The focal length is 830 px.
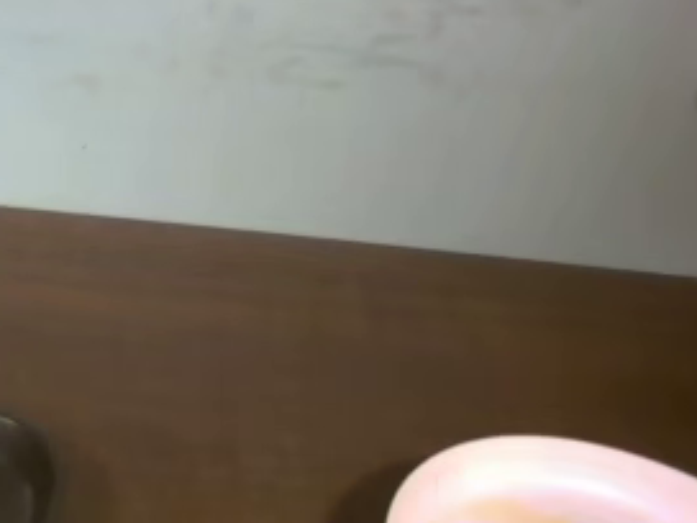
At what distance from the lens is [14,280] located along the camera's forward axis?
488 mm

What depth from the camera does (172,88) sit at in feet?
1.88

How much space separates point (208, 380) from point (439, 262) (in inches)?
9.90

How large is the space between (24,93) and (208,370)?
0.26 metres

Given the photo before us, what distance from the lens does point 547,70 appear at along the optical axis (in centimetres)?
60.9

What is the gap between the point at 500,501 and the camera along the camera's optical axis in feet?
1.21

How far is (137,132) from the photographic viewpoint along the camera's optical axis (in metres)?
0.58

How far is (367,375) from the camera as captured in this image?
473mm

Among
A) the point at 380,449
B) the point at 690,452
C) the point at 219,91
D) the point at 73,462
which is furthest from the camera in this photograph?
the point at 219,91

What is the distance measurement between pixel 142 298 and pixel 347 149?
0.19 m

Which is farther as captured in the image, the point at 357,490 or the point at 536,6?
the point at 536,6

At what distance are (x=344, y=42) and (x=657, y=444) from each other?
1.020 feet

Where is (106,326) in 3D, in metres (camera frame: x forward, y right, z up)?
(0.462, -0.139, -0.037)

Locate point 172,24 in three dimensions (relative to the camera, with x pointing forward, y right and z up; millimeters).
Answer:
(554, -117, 158)

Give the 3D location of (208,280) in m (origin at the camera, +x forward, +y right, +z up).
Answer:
(0.537, -0.091, -0.012)

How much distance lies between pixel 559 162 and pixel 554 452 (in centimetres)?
30.3

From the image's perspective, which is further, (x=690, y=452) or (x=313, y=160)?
(x=313, y=160)

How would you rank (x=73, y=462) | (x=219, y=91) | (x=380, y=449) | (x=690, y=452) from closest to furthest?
(x=73, y=462)
(x=380, y=449)
(x=690, y=452)
(x=219, y=91)

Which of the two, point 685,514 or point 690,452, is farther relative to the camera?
point 690,452

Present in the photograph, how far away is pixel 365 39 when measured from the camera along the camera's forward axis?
0.58 m

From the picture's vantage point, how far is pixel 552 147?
0.63 m

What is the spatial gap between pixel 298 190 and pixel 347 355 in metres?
0.17

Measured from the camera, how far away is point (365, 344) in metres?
0.50
